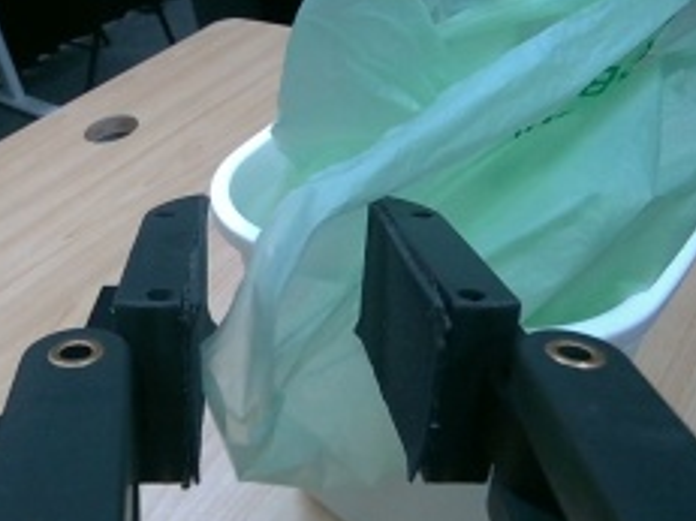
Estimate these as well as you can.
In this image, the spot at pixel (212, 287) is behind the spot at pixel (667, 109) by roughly 0.246m.
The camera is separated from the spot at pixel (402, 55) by 0.156m.
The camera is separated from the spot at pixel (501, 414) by 0.081m.
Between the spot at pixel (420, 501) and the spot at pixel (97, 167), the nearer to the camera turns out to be the spot at pixel (420, 501).
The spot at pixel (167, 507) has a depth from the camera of 0.283m.
